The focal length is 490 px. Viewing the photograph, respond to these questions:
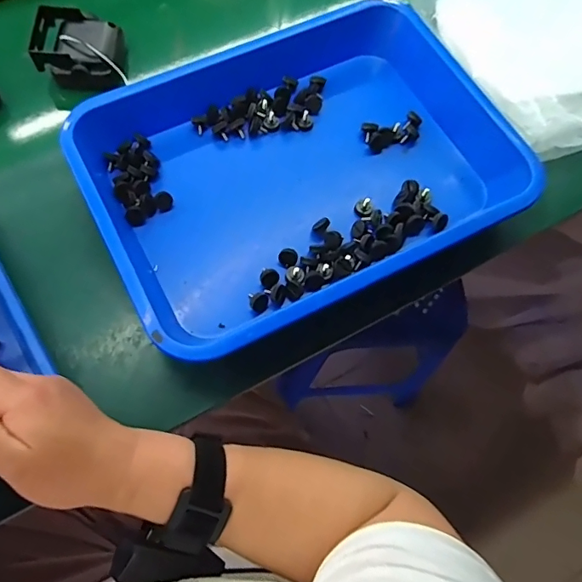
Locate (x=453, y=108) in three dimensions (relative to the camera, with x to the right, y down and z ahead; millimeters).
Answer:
(160, -181, 506)

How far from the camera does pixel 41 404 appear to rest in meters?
0.26

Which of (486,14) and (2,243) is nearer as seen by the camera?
(2,243)

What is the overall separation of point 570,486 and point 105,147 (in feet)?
4.00

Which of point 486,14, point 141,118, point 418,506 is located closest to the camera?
point 418,506

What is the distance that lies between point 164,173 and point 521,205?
315 mm

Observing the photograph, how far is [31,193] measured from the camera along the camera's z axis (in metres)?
0.48

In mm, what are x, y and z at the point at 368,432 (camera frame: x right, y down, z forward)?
(177, 331, 1136)

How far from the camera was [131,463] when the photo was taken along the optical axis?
28.2 centimetres

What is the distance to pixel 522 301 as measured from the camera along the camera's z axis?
3.589 ft

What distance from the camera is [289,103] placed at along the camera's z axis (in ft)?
1.61

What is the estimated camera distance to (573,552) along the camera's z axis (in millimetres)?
1111

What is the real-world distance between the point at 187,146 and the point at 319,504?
34.4 centimetres

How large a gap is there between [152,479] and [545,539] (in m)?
1.17

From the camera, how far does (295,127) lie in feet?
1.60

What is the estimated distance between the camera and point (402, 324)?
800 millimetres

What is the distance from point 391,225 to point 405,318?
37.9 cm

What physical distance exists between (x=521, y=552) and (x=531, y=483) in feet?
0.51

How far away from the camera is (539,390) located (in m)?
1.18

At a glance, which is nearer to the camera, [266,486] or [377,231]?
[266,486]

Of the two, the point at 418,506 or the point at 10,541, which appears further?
the point at 10,541

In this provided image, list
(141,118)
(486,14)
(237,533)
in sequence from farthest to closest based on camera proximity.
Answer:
(486,14) > (141,118) > (237,533)

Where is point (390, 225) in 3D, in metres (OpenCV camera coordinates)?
(0.086, -0.057, 0.442)
